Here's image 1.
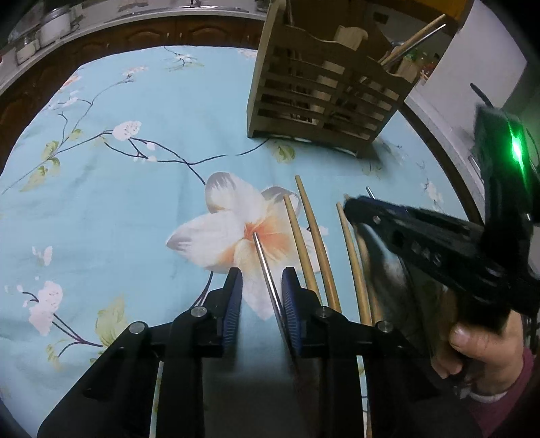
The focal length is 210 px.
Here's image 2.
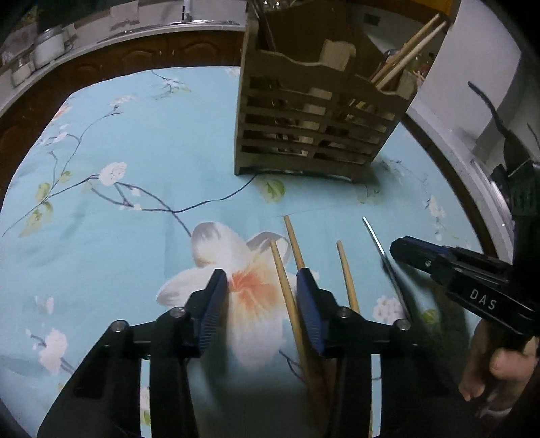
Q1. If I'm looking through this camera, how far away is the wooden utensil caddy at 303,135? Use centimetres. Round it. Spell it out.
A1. Sixteen centimetres

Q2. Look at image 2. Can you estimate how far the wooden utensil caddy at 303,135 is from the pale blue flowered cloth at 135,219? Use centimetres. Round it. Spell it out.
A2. Sixteen centimetres

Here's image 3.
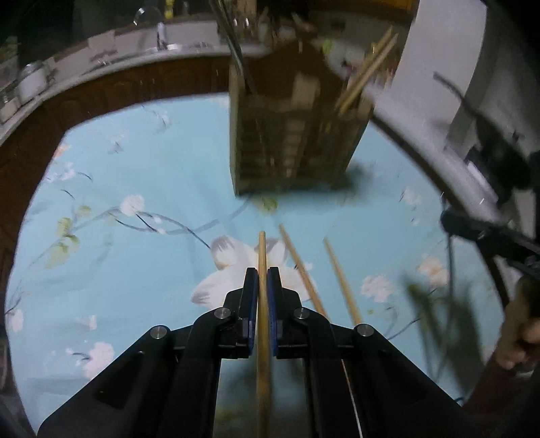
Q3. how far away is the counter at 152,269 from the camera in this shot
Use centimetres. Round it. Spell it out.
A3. Eighteen centimetres

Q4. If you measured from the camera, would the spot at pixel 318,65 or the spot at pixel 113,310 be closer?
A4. The spot at pixel 113,310

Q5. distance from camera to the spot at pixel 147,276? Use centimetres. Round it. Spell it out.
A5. Seventeen centimetres

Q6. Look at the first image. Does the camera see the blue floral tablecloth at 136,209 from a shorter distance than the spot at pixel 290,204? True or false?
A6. True

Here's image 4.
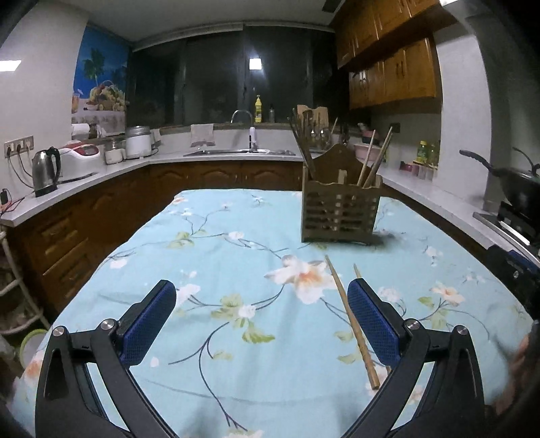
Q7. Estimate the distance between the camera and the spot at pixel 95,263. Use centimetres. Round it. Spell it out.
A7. Eighty-five centimetres

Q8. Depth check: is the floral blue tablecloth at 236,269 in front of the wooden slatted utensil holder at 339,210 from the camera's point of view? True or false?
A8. True

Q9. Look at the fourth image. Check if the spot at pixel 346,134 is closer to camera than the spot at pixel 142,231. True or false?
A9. False

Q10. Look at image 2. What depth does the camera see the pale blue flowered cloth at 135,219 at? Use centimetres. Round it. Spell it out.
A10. Fifteen centimetres

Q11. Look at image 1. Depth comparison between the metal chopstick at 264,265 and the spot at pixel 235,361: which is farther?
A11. The metal chopstick at 264,265

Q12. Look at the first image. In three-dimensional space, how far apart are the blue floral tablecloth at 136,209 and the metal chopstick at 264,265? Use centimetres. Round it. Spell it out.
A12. Ten centimetres

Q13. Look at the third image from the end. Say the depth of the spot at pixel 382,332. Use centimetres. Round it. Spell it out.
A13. Seven centimetres

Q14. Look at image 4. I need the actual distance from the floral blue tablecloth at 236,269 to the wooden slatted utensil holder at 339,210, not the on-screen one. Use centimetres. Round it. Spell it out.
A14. Twenty-one centimetres

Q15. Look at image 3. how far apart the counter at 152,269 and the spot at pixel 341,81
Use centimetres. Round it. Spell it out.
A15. Thirty centimetres

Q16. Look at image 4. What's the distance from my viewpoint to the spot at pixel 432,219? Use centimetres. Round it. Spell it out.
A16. Fifty-one centimetres

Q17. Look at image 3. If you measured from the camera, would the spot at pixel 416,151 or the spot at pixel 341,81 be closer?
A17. The spot at pixel 341,81

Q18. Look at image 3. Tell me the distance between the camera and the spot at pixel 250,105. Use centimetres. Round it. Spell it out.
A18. Sixteen centimetres

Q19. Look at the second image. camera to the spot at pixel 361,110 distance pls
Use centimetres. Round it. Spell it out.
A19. Fourteen centimetres

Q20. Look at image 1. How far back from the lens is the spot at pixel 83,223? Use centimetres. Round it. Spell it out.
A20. Eleven centimetres

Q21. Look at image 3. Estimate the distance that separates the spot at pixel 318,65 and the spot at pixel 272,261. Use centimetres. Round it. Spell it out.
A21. Twenty-three centimetres

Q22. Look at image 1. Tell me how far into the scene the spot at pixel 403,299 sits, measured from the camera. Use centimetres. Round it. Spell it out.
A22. Fifteen centimetres

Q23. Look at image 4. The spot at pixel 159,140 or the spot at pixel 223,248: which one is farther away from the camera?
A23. The spot at pixel 159,140

